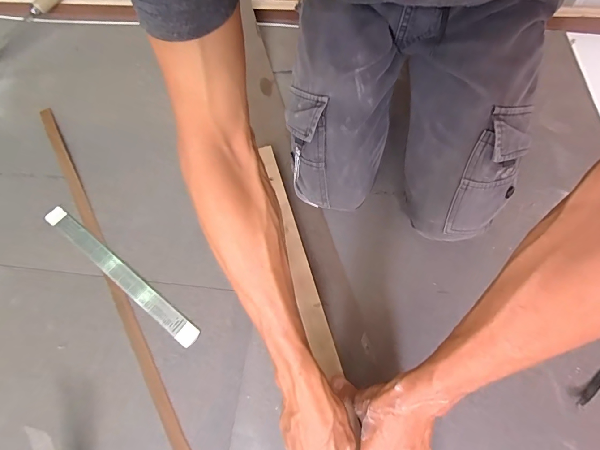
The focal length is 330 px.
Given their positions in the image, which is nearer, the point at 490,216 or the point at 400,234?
the point at 490,216

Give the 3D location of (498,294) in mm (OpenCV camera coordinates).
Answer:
(142, 50, 237)

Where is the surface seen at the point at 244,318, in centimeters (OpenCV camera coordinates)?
(-8.3, 13.8, 48.9)

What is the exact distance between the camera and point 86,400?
0.428 meters

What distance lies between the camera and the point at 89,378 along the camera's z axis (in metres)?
0.444

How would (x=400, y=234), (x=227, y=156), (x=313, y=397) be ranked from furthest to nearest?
(x=400, y=234), (x=313, y=397), (x=227, y=156)

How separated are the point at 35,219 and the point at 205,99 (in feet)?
1.618

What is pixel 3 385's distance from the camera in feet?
1.461

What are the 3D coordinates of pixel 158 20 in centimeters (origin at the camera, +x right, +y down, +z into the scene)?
(-9.0, -13.1, 21.1)

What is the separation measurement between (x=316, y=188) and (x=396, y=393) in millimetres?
287

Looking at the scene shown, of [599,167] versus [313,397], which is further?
[313,397]

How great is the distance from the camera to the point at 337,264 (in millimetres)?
525

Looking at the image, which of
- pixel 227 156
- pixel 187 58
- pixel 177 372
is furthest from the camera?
pixel 177 372

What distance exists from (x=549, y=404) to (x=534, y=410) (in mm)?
22

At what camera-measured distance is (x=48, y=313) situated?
488 millimetres

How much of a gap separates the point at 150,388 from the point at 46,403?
0.422 ft

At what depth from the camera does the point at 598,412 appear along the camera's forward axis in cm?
43.1

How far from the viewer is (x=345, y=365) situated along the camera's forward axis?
17.66 inches

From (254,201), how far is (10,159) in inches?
25.13

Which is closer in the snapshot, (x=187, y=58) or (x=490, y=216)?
(x=187, y=58)

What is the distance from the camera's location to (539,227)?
0.221 m

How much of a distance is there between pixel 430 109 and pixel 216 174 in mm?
318

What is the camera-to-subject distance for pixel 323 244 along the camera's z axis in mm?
536
